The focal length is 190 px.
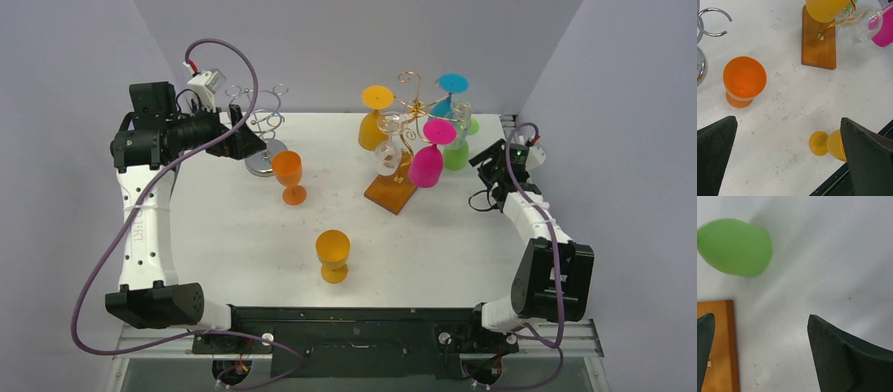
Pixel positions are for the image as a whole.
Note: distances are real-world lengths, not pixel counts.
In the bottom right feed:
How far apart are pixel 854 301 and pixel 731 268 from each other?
0.537ft

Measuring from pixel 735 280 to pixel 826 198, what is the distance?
18.7 centimetres

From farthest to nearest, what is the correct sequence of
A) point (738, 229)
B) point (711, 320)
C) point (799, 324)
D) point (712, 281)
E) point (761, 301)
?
point (712, 281)
point (761, 301)
point (799, 324)
point (738, 229)
point (711, 320)

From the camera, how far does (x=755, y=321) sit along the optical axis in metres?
0.307

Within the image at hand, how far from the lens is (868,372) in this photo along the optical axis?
6.9 cm

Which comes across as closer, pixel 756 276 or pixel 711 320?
pixel 711 320

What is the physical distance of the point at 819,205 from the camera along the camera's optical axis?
263mm

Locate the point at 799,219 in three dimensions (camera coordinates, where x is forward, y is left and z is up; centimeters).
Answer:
(27.5, -0.5, 10.6)

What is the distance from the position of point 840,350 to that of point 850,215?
0.677 ft

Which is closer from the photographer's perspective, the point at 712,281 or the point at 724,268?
the point at 724,268

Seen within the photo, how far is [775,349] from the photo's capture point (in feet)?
0.963

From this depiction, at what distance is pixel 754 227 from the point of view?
268 millimetres

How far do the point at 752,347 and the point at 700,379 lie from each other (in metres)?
0.206

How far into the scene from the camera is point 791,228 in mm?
279

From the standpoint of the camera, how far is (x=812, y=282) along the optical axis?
26.9 cm

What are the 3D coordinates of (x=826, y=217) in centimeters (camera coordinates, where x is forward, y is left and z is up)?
(26.0, -4.1, 10.1)

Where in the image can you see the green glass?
[729,245]

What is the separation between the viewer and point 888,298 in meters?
0.236
